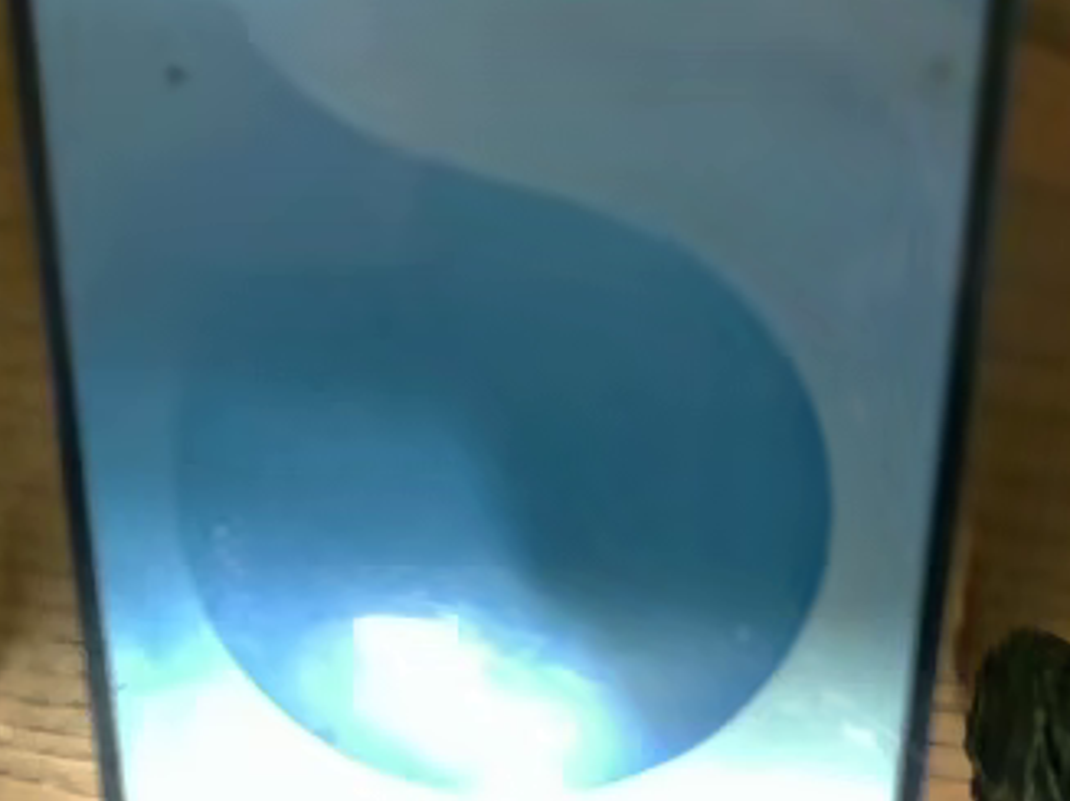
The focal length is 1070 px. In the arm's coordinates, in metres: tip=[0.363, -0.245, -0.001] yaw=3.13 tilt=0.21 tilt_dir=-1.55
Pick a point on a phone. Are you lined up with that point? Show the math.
Phone: pixel (512, 8)
Going straight down, the gripper lands at: (456, 694)
Error right in the image ≈ 0.003 m
Error up in the image ≈ 0.059 m
Image right, in the arm's axes = (cos(yaw), sin(yaw)) = (cos(3.13), sin(3.13)) = (-1.000, 0.012)
Image up, in the arm's axes = (-sin(yaw), cos(yaw)) = (-0.012, -1.000)
Move = error right · image right + error up · image up = 0.003 · (-1.000, 0.012) + 0.059 · (-0.012, -1.000) = (-0.004, -0.059) m
Target = tip + move = (0.363, -0.245) + (-0.004, -0.059) = (0.359, -0.304) m
Length of the move = √((-0.004)² + (-0.059)²) = 0.059 m
Lined up (within 0.02 m)? 0.059 ≥ 0.02, so no
